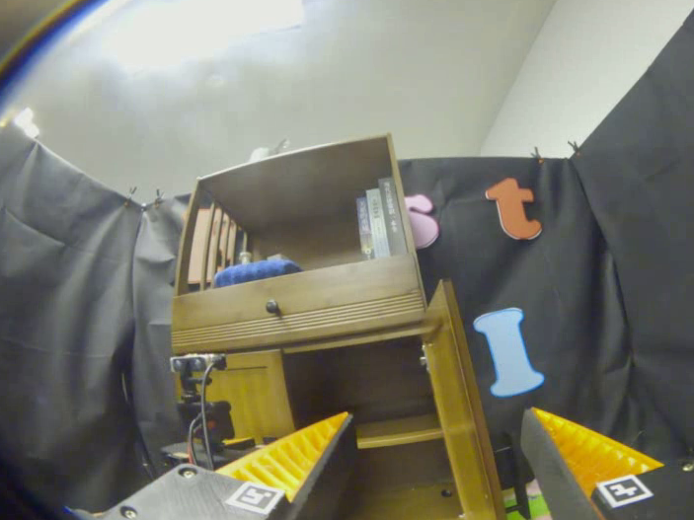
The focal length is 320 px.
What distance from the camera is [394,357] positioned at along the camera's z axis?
86.1cm

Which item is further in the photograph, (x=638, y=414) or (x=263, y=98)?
(x=263, y=98)

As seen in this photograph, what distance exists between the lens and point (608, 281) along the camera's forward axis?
83.8cm

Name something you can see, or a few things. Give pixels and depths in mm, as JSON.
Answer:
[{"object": "book spines", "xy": [377, 221], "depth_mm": 769}]

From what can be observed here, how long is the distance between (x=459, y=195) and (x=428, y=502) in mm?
1113

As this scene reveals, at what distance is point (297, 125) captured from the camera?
2265 mm

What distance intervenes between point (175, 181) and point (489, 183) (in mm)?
2632

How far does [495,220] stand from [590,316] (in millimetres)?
516

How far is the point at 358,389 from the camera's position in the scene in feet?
2.759

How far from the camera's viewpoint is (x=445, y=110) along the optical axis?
2163mm

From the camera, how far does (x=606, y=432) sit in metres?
0.637

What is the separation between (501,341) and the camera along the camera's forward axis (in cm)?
83.5

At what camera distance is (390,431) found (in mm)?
558

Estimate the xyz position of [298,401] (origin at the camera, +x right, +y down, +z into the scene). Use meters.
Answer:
(-0.109, 0.302, 0.560)

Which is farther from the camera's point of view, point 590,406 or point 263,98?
point 263,98

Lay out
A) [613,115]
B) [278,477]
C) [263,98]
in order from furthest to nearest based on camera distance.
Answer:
[263,98] → [613,115] → [278,477]

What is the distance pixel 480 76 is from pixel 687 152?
1.786 m

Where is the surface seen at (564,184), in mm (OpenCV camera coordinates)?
(884, -393, 1077)
